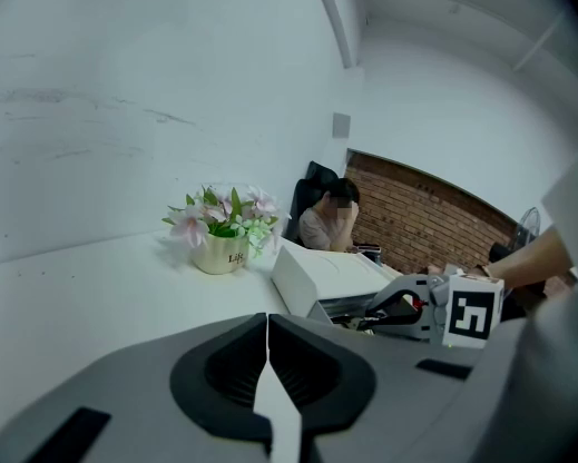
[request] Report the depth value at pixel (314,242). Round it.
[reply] 99 centimetres.
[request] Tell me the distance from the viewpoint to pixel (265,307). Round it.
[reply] 28 centimetres.
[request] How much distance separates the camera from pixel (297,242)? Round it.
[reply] 122 centimetres.
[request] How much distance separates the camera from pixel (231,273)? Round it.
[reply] 33 centimetres.
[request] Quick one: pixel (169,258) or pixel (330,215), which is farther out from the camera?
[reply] Pixel (330,215).
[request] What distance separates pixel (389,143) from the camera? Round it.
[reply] 132 centimetres.
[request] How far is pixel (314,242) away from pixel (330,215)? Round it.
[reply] 21 centimetres.
